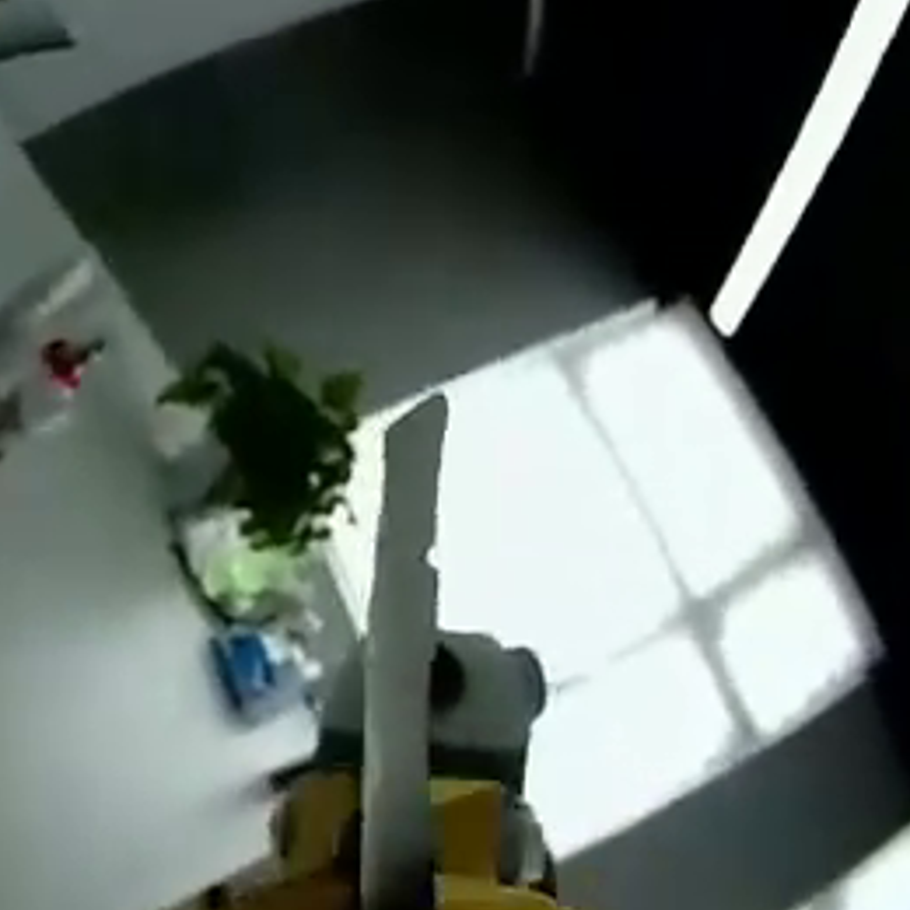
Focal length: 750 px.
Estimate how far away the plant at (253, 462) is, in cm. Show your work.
Physical span ≈ 32.3 cm
Endpoints: (247, 537), (264, 352)
Apparent span = √((264 - 247)² + (537 - 352)²) = 186 px
Depth = focal length · physical span / apparent span = 750 · 32.3 / 186 = 130.2 cm
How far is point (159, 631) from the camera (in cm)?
85.3
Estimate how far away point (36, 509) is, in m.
0.635
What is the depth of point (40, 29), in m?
1.331
